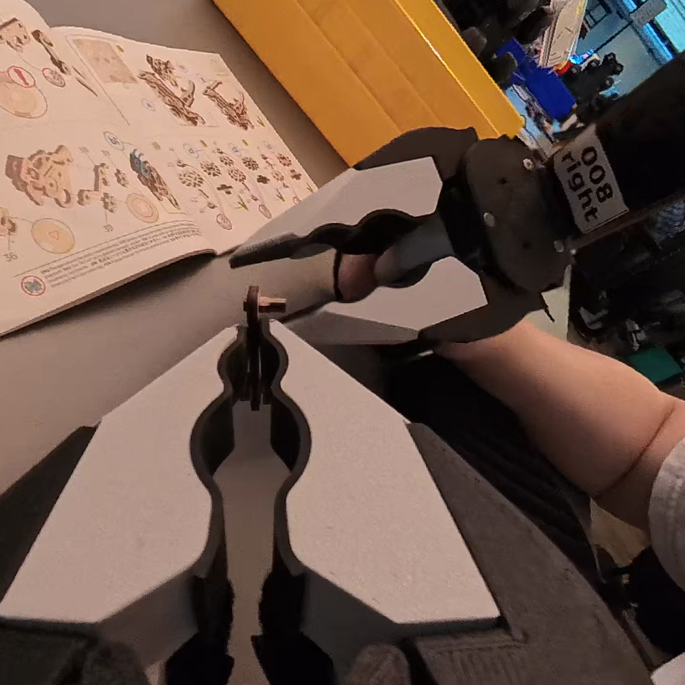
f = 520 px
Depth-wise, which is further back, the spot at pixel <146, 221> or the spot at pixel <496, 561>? the spot at pixel <146, 221>
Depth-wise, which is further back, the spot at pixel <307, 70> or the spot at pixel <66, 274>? the spot at pixel <307, 70>
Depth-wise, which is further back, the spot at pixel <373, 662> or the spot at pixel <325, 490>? the spot at pixel <325, 490>
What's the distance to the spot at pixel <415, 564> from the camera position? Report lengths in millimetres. 71 mm
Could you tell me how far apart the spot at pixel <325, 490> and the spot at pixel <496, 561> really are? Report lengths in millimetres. 25 mm
